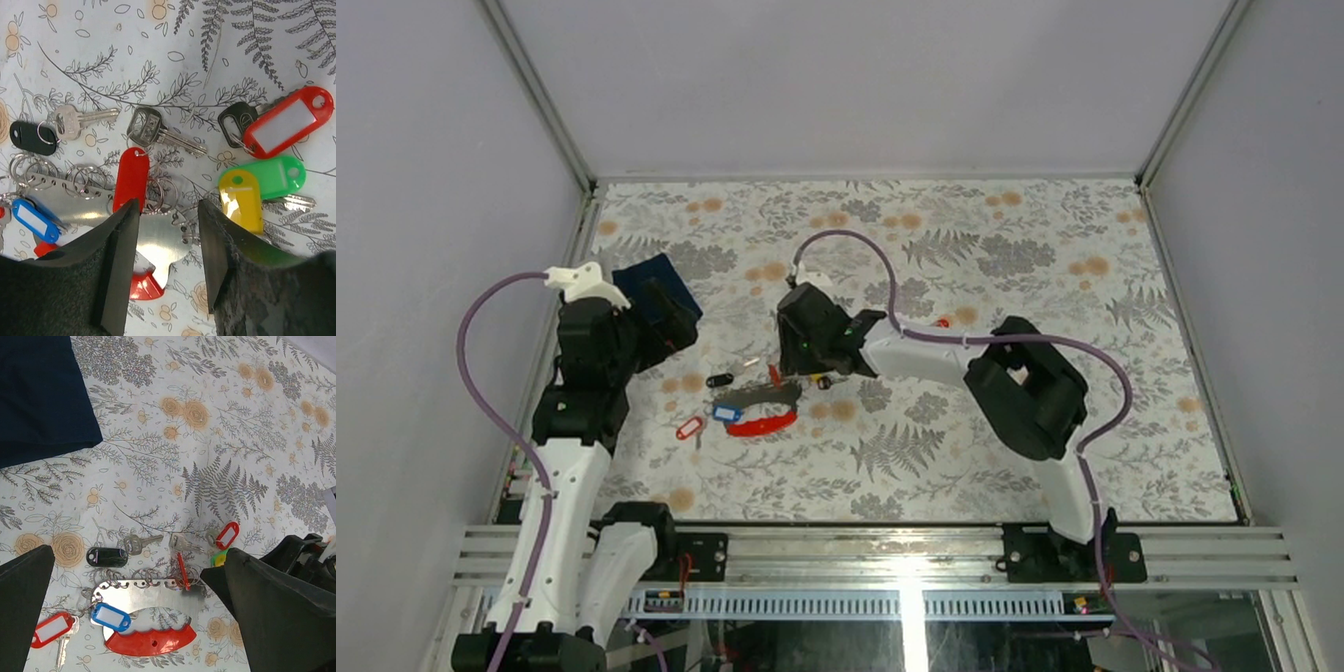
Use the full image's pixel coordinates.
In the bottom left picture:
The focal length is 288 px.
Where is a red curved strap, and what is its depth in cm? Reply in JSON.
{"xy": [148, 639], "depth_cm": 33.4}
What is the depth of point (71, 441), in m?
0.312
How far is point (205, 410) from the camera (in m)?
0.424
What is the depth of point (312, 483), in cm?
49.6
